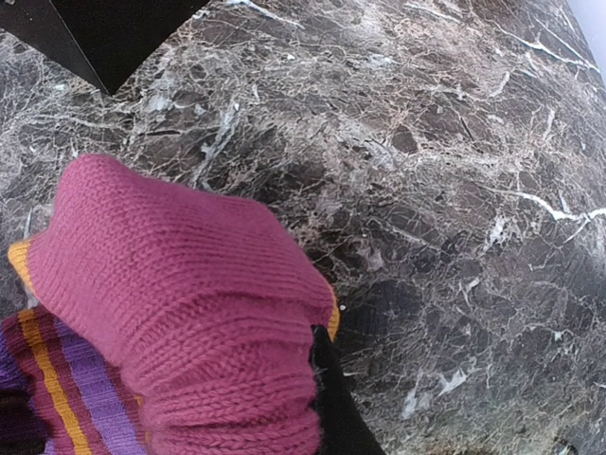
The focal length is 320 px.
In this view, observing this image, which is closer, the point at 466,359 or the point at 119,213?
the point at 119,213

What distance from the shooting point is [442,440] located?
0.142 m

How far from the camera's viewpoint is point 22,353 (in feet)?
0.373

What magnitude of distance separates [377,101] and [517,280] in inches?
5.35

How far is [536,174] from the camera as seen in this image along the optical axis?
0.180 meters

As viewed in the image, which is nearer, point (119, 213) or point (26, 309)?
point (119, 213)

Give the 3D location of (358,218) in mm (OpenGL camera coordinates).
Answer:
(31, 5, -155)

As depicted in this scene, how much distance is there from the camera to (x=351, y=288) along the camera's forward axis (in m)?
0.149

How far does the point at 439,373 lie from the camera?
14.8cm

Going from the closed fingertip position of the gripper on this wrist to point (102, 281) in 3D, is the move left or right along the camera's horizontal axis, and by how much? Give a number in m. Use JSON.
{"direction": "left", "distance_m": 0.038}

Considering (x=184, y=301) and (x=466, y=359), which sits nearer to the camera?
(x=184, y=301)

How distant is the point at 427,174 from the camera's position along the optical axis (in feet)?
0.542

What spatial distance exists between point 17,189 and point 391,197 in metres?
0.203

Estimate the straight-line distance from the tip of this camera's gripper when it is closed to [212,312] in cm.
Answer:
3.4

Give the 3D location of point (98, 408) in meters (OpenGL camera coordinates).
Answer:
(-0.091, -0.084, -0.117)

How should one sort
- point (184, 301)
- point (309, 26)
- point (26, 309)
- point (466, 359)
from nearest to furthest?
point (184, 301) → point (26, 309) → point (466, 359) → point (309, 26)

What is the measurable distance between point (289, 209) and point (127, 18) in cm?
12.4

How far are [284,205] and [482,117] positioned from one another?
0.145 metres

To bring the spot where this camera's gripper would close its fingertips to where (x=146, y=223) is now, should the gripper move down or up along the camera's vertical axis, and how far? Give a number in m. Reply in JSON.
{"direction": "up", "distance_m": 0.031}

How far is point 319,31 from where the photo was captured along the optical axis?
17.2 cm

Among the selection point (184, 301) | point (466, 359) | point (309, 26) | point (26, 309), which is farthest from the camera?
point (309, 26)

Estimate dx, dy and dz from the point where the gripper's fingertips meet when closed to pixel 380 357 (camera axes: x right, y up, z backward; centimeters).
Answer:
(4.1, -3.3, -6.5)

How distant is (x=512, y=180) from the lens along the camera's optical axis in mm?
175

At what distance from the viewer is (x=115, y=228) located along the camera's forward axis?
0.056 meters

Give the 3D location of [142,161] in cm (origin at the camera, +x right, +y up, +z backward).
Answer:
(-7.4, 3.3, -14.5)

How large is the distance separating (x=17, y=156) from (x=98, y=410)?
143 mm

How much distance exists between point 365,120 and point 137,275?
0.146 meters
